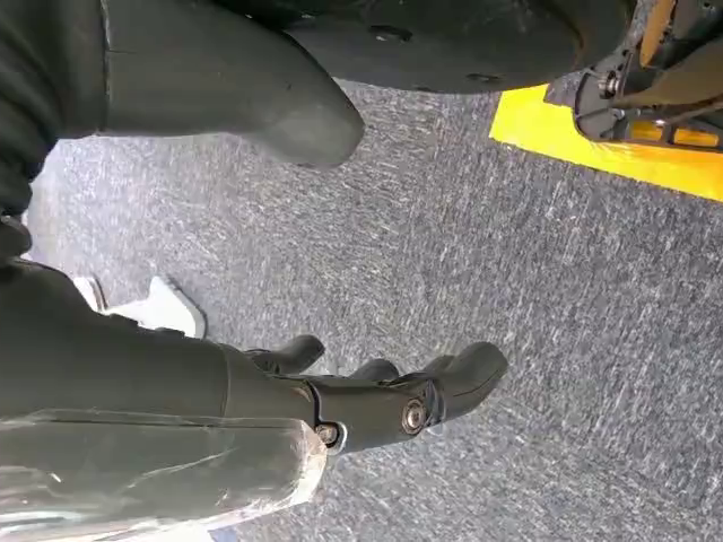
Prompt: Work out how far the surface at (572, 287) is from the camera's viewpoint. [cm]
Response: 47.8cm

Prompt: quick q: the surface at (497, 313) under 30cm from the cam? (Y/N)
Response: N

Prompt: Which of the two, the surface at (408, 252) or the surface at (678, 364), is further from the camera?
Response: The surface at (408, 252)

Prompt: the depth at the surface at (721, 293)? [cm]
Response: 39.3cm

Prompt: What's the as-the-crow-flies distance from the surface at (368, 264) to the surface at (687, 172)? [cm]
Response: 38.2cm

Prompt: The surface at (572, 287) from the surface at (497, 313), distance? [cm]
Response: 8.8cm

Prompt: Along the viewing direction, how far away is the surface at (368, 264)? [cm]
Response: 66.9cm

